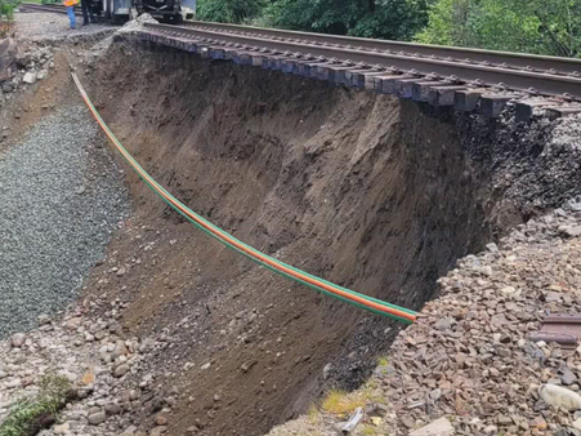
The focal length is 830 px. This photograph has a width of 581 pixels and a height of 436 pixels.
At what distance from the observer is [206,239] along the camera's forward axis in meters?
11.7

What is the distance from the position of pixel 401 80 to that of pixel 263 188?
3455 millimetres

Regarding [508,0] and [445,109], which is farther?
[508,0]

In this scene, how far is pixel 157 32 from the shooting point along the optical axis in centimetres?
1792

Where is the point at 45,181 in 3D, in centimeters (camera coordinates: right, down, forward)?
(-450, -67, 1509)

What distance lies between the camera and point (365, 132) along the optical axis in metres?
9.96

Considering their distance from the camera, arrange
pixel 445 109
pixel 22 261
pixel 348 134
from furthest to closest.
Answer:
pixel 22 261 > pixel 348 134 > pixel 445 109

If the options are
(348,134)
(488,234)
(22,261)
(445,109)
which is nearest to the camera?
(488,234)

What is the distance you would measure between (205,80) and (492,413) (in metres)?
11.3

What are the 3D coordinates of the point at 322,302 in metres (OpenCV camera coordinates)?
(0.33, 0.88, 8.59)

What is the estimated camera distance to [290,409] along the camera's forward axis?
741 cm

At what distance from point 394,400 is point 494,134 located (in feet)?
12.4

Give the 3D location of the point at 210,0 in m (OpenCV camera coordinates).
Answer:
(-2.82, -7.63, 29.11)

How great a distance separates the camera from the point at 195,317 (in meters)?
10.2

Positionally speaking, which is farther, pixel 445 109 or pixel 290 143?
pixel 290 143

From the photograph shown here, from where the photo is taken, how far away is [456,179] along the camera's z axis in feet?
26.6

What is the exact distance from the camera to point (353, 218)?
9289 mm

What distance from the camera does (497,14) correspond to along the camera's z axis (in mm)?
14588

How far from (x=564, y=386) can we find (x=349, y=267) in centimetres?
453

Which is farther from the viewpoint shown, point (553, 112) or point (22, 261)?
point (22, 261)

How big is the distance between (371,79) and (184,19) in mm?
14449

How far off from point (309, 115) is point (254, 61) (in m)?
1.31

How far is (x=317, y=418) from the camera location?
4912 millimetres
